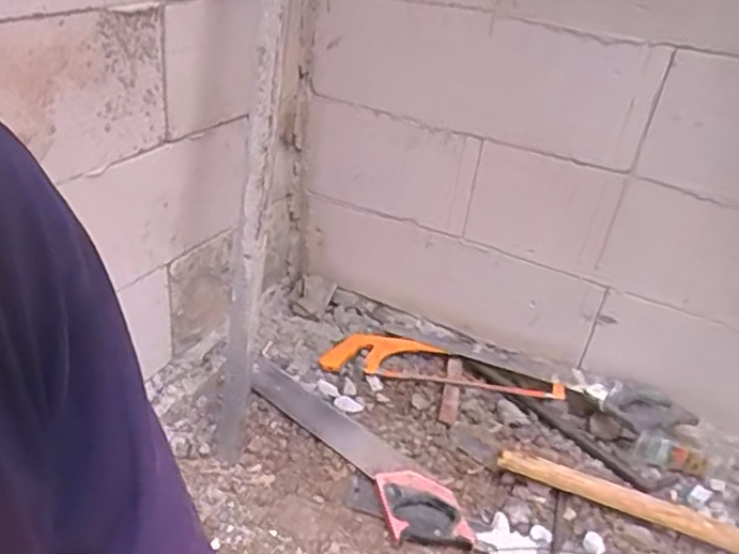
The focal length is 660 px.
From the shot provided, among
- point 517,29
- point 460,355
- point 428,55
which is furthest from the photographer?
point 460,355

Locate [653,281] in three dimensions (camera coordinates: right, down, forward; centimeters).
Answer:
(46.5, 0.8, 111.5)

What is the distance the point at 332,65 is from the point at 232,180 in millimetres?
286

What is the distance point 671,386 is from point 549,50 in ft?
1.954

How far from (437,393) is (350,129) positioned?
1.670ft

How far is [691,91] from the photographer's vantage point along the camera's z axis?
0.949m

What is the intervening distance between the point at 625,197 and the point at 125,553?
989mm

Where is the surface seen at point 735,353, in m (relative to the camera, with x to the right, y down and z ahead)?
(0.579, 0.121, 1.088)

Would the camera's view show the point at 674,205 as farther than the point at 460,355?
No

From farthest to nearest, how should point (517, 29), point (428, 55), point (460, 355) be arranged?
point (460, 355)
point (428, 55)
point (517, 29)

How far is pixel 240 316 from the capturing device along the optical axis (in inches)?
39.34

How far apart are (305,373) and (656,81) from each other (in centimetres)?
75.0

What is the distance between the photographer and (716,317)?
1.090 m

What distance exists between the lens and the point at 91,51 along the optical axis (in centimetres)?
78.8

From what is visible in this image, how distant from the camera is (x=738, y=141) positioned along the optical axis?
97.4 cm

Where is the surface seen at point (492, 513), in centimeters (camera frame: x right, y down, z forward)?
(18.4, 35.5, 100.4)

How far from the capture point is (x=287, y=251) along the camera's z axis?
4.486ft

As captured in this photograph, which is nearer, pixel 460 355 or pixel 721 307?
pixel 721 307

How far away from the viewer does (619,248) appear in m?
1.123

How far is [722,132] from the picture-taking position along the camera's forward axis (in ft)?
3.205

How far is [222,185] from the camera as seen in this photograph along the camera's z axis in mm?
1091

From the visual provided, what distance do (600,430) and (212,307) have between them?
2.356 ft

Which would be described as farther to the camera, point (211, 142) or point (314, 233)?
point (314, 233)
